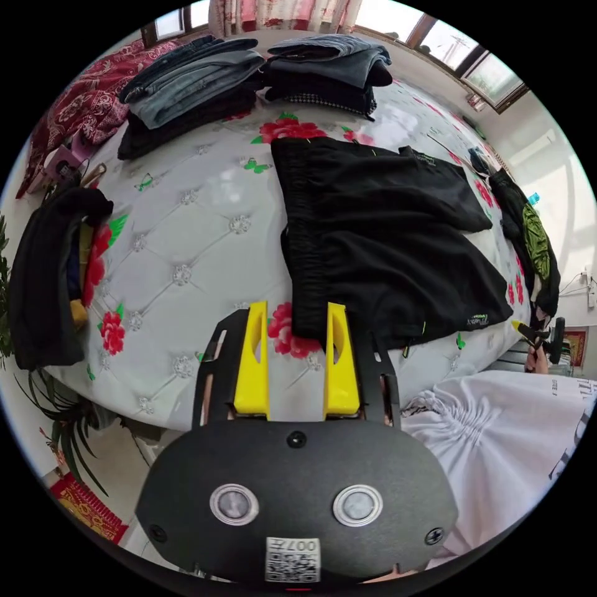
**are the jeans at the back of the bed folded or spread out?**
They're folded and stacked in piles.

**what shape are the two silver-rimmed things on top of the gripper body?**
round

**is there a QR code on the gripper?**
Yes, there's a QR code sticker on it.

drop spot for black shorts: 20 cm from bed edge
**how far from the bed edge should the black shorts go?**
They should go 20 cm from the bed edge.

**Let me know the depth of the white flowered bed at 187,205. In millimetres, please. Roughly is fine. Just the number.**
354

